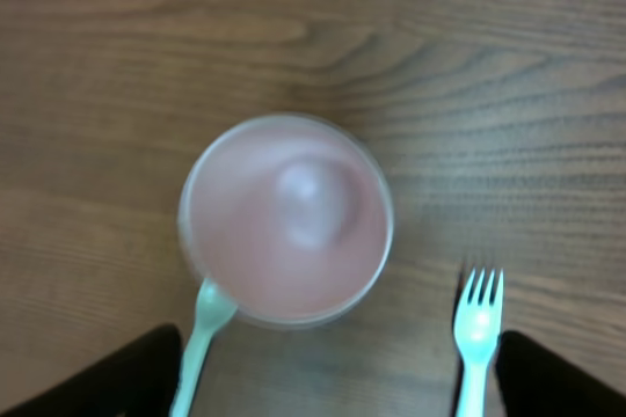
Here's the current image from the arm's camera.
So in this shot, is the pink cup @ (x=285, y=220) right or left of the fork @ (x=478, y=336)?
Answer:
left
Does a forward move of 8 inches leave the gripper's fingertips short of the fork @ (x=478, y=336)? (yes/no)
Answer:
no
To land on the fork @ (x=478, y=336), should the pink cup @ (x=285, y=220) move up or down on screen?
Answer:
down
